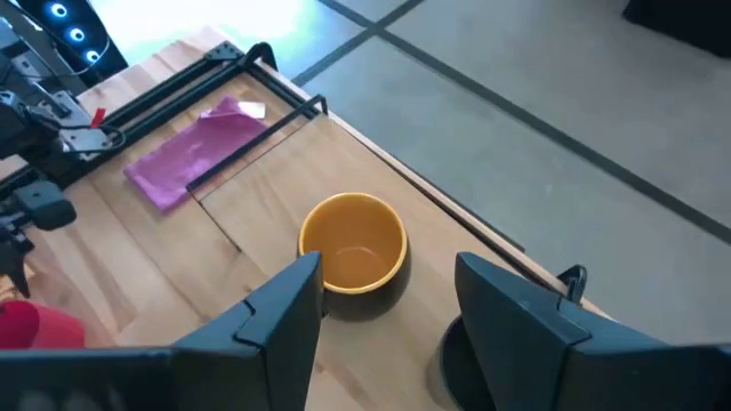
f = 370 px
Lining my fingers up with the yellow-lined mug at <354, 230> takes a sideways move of 21 mm left.
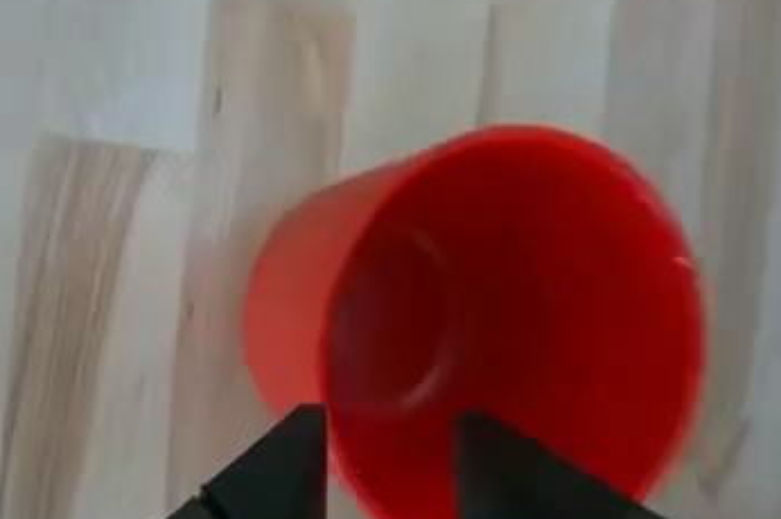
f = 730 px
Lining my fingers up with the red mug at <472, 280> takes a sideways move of 32 mm right.
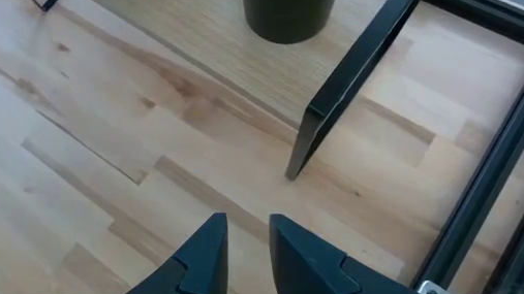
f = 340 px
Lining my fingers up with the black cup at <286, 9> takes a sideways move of 27 mm right.
